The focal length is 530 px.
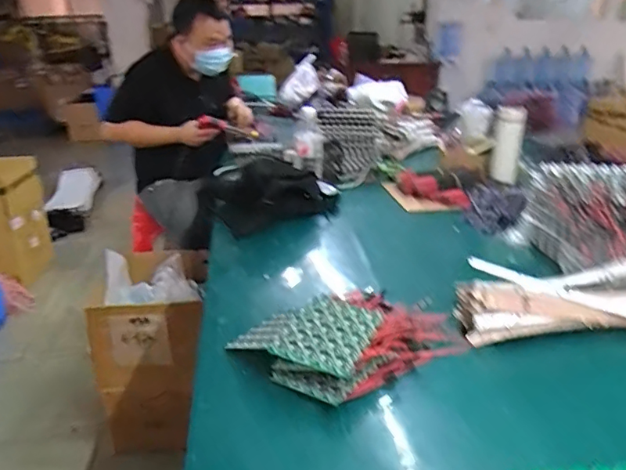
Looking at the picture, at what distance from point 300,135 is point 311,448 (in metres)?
1.001

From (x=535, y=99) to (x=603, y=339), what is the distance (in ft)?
5.310

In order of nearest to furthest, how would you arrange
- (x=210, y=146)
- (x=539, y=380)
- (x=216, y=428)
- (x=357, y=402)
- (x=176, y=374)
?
(x=216, y=428) → (x=357, y=402) → (x=539, y=380) → (x=176, y=374) → (x=210, y=146)

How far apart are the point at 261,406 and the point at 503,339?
363 mm

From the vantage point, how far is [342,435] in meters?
0.593

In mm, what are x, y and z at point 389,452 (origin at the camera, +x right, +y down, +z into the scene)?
(83, 238, 575)

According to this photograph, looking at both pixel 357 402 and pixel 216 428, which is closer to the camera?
pixel 216 428

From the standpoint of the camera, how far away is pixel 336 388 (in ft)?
2.095

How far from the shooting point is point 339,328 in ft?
2.234

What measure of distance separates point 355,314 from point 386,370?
82 mm

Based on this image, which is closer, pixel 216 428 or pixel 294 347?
pixel 216 428

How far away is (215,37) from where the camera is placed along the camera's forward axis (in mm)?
1849

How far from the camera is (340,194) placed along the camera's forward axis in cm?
140.9

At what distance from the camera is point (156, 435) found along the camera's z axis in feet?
4.920

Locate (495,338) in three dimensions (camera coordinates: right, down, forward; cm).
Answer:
(26.2, 14.8, 75.4)

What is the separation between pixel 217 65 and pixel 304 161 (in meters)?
0.756

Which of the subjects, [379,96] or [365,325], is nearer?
[365,325]

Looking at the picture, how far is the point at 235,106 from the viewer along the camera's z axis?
2.088 metres

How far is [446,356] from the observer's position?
72.9 centimetres

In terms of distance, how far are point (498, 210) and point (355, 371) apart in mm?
784

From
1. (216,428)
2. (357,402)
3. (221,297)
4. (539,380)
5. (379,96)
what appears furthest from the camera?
(379,96)

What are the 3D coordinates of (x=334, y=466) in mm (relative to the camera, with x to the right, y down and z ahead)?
(23, 242, 550)

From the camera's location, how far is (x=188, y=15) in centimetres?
179.8
